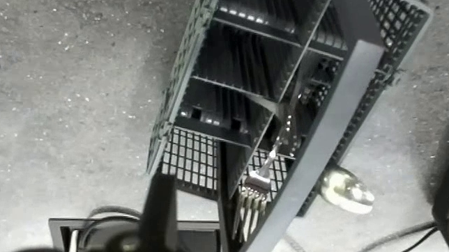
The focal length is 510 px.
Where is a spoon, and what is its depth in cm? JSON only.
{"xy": [345, 189], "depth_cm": 43.1}
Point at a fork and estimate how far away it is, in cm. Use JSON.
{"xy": [256, 185], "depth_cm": 41.4}
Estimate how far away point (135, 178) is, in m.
0.594
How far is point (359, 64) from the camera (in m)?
0.268
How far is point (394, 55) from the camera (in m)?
0.381
